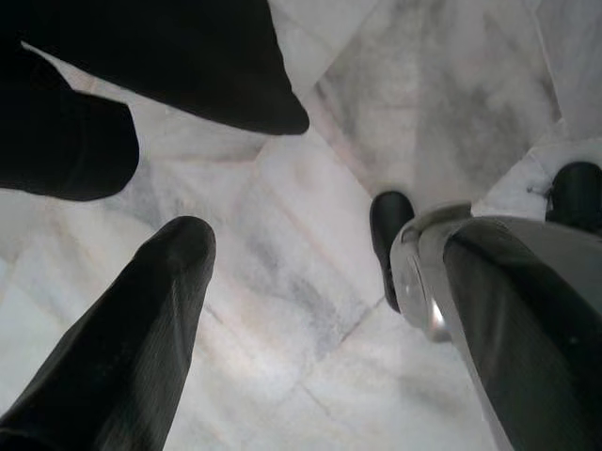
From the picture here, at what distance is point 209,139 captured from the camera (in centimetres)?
62.2

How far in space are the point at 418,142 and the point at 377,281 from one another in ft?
0.747

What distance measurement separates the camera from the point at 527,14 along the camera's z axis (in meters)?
0.549

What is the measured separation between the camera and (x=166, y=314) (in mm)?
68

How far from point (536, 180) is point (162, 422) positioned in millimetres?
637

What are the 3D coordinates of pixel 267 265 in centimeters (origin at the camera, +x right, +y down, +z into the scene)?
(-6.1, 6.9, 63.9)

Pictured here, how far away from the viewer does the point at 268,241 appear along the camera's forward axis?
633 mm

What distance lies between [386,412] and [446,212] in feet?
1.575

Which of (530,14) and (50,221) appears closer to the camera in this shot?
(530,14)

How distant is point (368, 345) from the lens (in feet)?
2.081

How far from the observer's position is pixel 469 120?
1.900 feet

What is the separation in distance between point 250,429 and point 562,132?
70.2 cm

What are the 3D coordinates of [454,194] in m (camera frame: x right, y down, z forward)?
(0.233, -0.045, 0.595)

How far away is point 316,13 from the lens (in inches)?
23.02

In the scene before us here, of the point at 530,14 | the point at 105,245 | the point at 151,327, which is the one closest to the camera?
the point at 151,327

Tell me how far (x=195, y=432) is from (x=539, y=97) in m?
0.798

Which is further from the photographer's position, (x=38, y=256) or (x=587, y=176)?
(x=38, y=256)

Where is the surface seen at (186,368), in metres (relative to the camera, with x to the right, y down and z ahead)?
(-0.027, 0.033, 0.087)

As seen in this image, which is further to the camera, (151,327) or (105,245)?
(105,245)

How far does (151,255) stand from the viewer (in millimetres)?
78

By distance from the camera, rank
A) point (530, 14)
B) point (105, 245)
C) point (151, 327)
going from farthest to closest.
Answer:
1. point (105, 245)
2. point (530, 14)
3. point (151, 327)

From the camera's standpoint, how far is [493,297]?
3.03 inches

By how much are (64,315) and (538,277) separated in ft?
2.658
